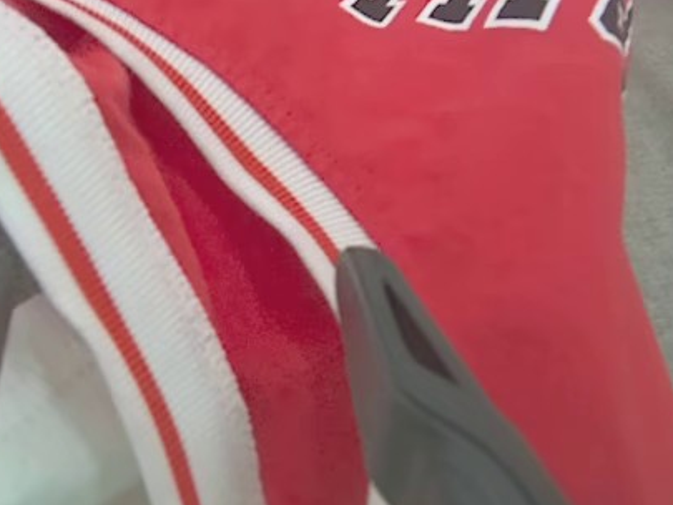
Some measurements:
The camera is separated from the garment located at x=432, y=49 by 17.9 centimetres.
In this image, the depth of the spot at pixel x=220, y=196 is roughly 13.6 centimetres.
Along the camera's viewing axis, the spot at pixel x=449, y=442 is 8.0 centimetres out.
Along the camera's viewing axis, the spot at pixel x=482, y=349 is 14.1 centimetres out.
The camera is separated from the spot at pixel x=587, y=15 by 18.8 centimetres.
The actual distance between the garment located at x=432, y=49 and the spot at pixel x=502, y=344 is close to 7.0 centimetres.
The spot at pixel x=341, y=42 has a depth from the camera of 17.9 centimetres.
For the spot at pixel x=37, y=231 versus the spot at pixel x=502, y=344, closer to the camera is the spot at pixel x=37, y=231.
